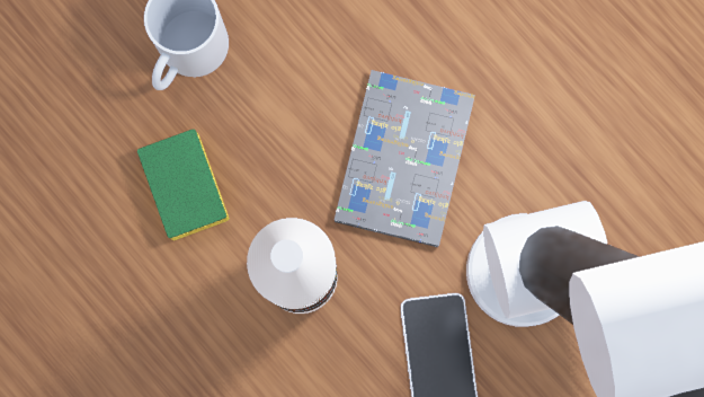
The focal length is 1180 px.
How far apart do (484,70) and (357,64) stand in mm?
155

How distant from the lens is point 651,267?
0.81 meters

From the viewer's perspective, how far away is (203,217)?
1.38 metres

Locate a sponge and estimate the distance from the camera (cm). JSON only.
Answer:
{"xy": [183, 184], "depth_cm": 138.8}

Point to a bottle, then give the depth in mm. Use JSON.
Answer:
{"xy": [293, 265], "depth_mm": 1099}

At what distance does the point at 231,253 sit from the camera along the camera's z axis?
1.41 metres

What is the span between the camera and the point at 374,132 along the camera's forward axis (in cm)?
140.8

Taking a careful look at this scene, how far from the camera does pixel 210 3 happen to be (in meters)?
1.38

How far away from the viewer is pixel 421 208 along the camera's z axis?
1397 mm

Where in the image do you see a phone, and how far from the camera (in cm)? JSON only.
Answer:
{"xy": [439, 363], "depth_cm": 138.7}

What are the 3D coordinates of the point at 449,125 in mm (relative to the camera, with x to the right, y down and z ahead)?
(117, -86, 1410)

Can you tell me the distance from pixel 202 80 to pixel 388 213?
0.28m

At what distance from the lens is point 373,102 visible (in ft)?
4.64

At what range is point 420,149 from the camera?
1.41m

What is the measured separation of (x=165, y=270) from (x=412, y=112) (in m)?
0.35

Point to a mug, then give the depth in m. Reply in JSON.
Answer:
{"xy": [183, 29], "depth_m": 1.442}

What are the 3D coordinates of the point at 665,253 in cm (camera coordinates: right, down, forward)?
(22.0, 3.8, 83.3)
